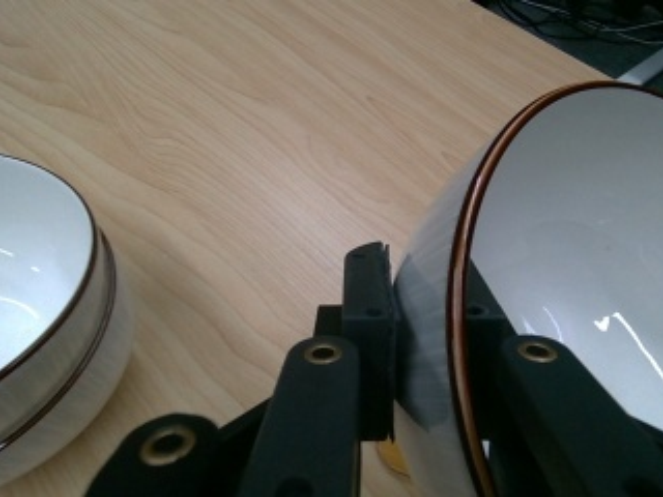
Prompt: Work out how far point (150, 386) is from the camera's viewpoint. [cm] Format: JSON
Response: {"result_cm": 21.4}

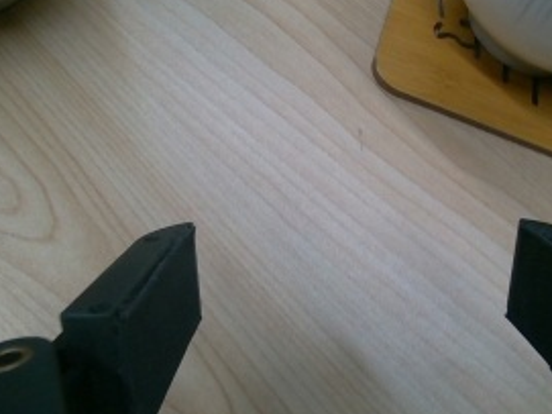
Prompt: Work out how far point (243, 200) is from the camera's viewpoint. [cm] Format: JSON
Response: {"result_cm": 14.9}

